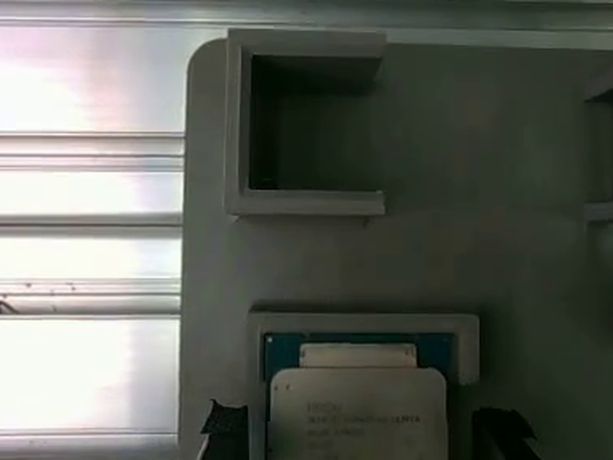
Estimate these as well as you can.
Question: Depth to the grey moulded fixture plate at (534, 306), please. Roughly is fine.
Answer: 17 cm.

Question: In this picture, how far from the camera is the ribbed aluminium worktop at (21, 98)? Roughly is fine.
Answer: 17 cm.

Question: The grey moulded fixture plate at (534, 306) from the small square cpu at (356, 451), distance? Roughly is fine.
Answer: 6 cm.

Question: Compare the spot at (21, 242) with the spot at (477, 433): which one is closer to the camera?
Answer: The spot at (477, 433).

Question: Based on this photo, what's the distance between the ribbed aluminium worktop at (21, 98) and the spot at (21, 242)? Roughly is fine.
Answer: 4 cm.

